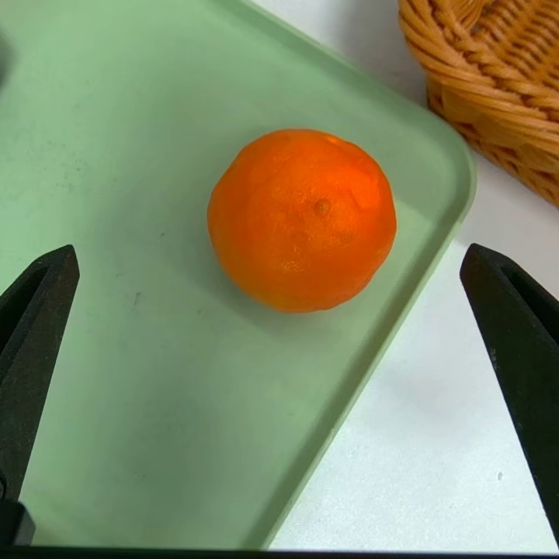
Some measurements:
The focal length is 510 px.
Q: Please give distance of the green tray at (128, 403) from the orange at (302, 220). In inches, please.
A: 4.7 inches
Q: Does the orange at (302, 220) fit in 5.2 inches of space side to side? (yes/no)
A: yes
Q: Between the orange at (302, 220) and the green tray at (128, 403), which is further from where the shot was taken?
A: the green tray
